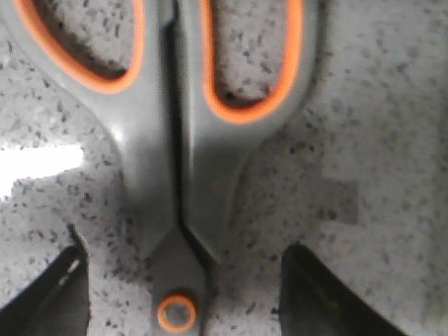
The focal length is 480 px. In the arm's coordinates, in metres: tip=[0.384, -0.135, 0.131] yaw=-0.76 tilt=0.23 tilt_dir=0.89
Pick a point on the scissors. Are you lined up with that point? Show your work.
Scissors: pixel (184, 153)
Spot straight below the gripper: (192, 257)
Offset right in the picture ~ -0.001 m
Offset up in the picture ~ 0.029 m
Picture right, in the arm's axes = (cos(yaw), sin(yaw)) = (cos(-0.76), sin(-0.76)) = (0.725, -0.689)
Picture up, in the arm's axes = (-sin(yaw), cos(yaw)) = (0.689, 0.725)
Move = offset right * picture right + offset up * picture up = -0.001 * (0.725, -0.689) + 0.029 * (0.689, 0.725) = (0.019, 0.022) m
Goal = tip + move = (0.384, -0.135) + (0.019, 0.022) = (0.403, -0.113) m
Length of the move = sqrt(0.019**2 + 0.022**2) = 0.029 m
Lined up (within 0.02 m)? 0.029 >= 0.02, so no
